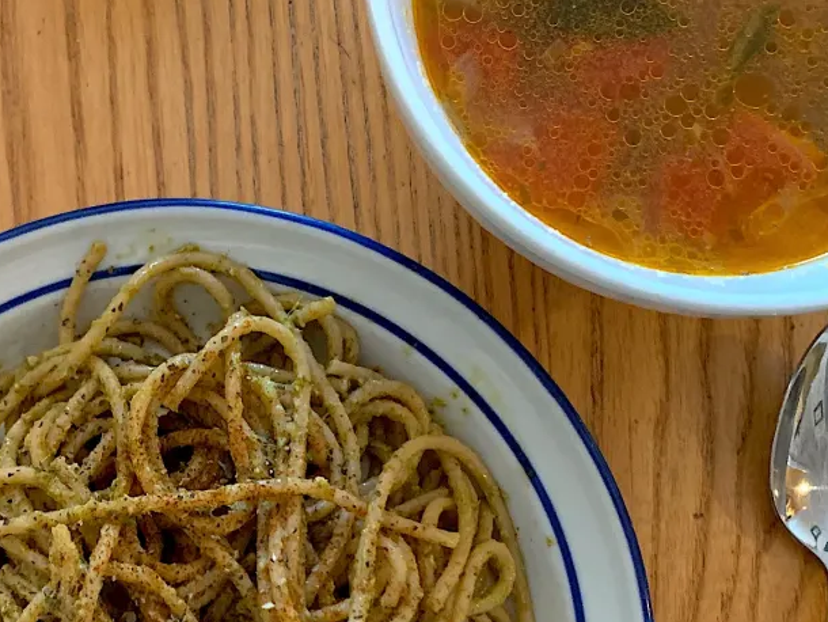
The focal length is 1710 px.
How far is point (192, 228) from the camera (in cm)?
38.4
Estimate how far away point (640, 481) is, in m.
0.399
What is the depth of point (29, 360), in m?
0.397
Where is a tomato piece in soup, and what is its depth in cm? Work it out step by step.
Pixel: (557, 159)
Endpoints: (494, 171), (615, 147)
Apparent size = √((615 − 494)² + (171 − 147)²) = 123 px
Actual size ≈ 2.5 cm
Distance from the camera = focal length × actual size ÷ apparent size = 1710 × 2.5 ÷ 123 = 34.8 cm
